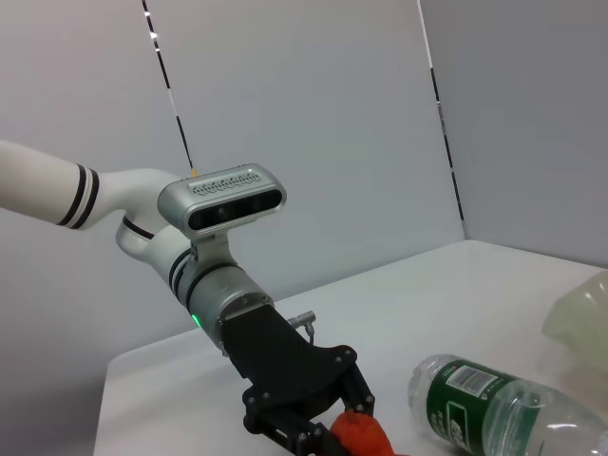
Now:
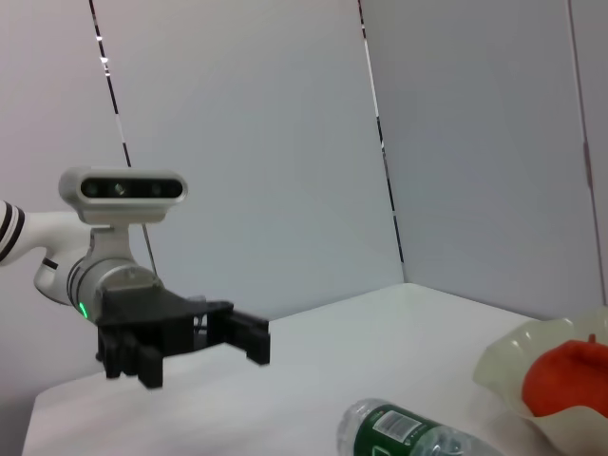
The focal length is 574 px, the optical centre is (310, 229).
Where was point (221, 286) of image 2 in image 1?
[280, 252]
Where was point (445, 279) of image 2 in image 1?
[508, 234]
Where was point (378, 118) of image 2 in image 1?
[430, 71]
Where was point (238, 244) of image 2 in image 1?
[295, 210]
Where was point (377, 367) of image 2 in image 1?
[443, 324]
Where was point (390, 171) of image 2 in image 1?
[445, 126]
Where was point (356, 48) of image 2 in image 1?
[404, 0]
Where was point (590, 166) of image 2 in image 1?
out of view
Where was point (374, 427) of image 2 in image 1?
[447, 383]
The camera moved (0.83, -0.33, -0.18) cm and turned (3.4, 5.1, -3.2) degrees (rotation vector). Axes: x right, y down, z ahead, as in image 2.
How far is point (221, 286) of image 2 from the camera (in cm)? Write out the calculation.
In image 1: (280, 252)
Lens distortion: small
With the camera's turn undone = (280, 252) rotated by (-3.4, -5.1, 3.2) degrees = (226, 283)
Shift in x = 226 - 221 = 5 px, too small to triangulate
Depth by eye ≈ 90.7 cm
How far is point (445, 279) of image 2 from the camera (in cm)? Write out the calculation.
In image 1: (508, 234)
Lens distortion: small
With the camera's turn undone = (508, 234) rotated by (-3.4, -5.1, 3.2) degrees = (451, 277)
Shift in x = 451 - 445 = 6 px, too small to triangulate
Depth by eye ≈ 88.8 cm
